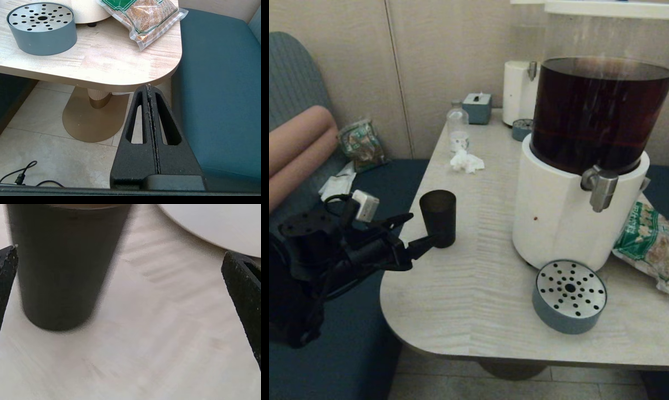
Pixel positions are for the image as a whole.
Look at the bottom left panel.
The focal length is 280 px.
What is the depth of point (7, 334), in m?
0.200
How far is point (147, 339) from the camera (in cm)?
21.6
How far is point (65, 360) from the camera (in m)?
0.193
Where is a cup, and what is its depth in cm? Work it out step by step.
Pixel: (64, 251)
Endpoints: (11, 242), (127, 223)
Apparent size = sqrt((127 - 11)**2 + (242 - 223)**2) = 118 px
True size ~ 7.0 cm
Distance = focal length * true size / apparent size = 280 * 7.0 / 118 = 16.6 cm
